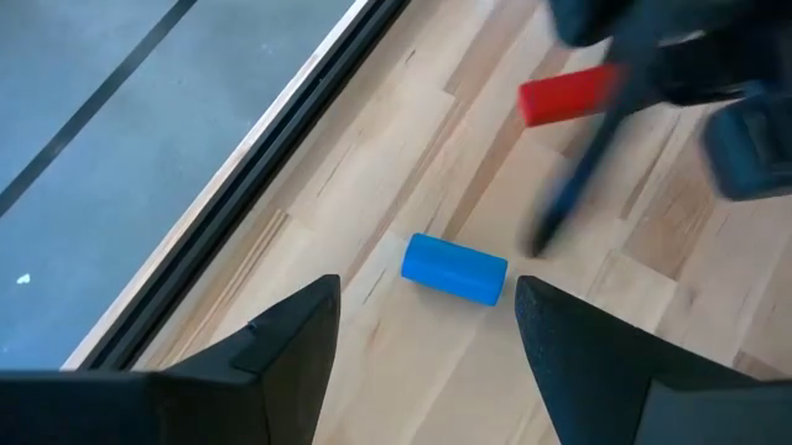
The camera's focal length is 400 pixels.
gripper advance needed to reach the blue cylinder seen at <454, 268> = 124 mm.
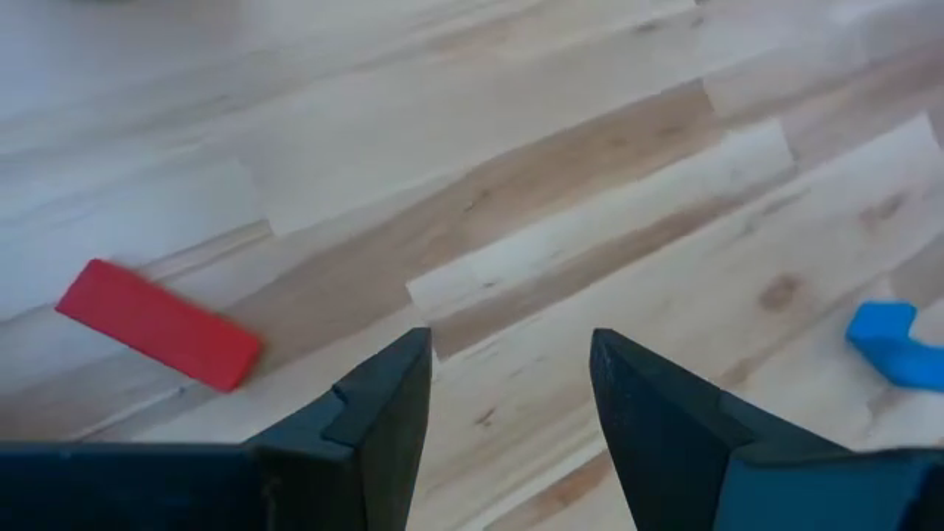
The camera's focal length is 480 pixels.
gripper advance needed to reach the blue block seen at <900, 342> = 177 mm.
